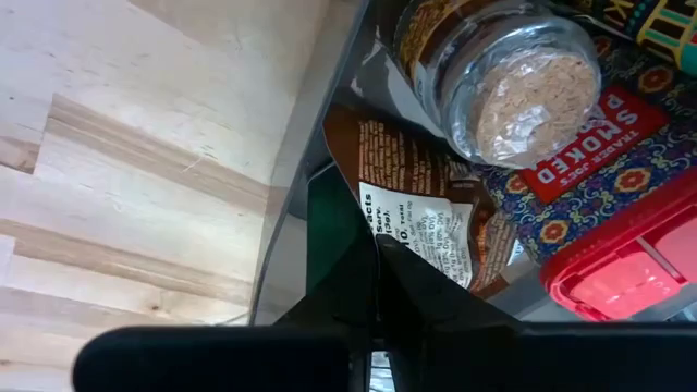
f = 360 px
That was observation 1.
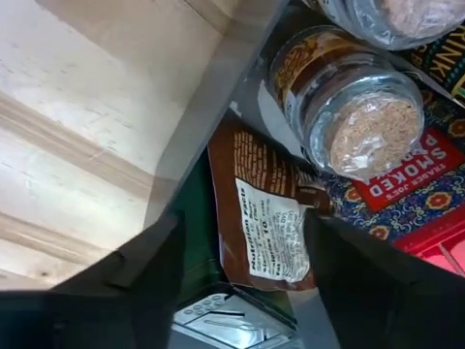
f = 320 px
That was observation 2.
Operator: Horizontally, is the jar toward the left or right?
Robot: right
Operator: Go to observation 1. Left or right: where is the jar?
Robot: right
